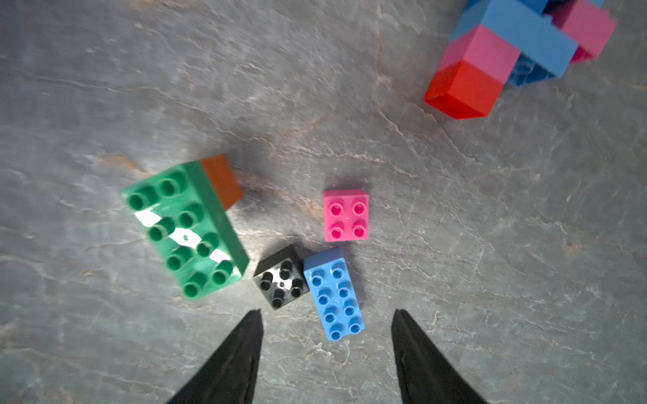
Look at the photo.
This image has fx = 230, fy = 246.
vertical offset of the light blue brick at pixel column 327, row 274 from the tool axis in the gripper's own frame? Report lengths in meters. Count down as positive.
0.037
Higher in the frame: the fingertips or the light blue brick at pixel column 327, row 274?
The light blue brick at pixel column 327, row 274.
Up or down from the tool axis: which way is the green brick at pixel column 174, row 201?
up
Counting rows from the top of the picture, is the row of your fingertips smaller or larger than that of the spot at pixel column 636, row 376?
Smaller.
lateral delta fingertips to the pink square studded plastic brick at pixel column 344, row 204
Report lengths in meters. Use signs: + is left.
-0.012
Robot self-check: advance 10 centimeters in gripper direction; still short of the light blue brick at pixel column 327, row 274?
No.
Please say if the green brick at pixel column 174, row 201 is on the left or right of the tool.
left
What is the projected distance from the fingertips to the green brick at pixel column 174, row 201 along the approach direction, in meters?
0.034
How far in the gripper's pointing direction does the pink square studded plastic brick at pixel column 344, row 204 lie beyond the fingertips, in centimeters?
7.7
